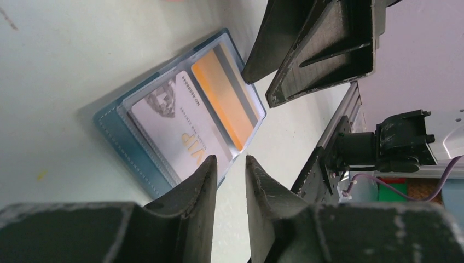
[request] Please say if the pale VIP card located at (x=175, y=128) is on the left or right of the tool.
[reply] left
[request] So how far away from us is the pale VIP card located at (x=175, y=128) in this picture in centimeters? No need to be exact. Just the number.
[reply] 16
